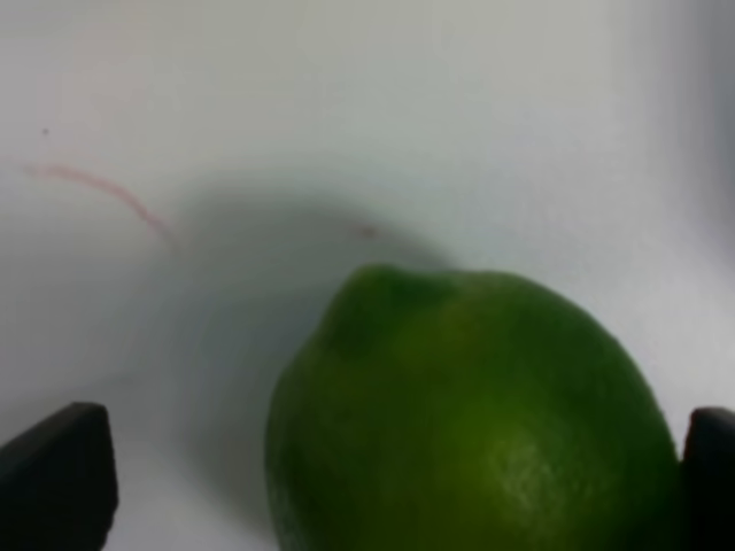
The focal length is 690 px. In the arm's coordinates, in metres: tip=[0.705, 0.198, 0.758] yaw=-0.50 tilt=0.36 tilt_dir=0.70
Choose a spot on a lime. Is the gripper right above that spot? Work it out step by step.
Lime: pixel (471, 418)
Where the gripper would land: (393, 449)
Gap right in the image ~ 0.004 m
Gap up in the image ~ 0.015 m
Image right, in the arm's axes = (cos(yaw), sin(yaw)) = (cos(-0.50), sin(-0.50)) = (0.878, -0.479)
Image up, in the arm's axes = (-sin(yaw), cos(yaw)) = (0.479, 0.878)
Move = gap right * image right + gap up * image up = 0.004 * (0.878, -0.479) + 0.015 * (0.479, 0.878) = (0.011, 0.011) m
Target = tip + move = (0.705, 0.198) + (0.011, 0.011) = (0.716, 0.209) m
Length of the move = sqrt(0.011**2 + 0.011**2) = 0.016 m
Lined up (within 0.02 m)? 0.016 < 0.02, so yes
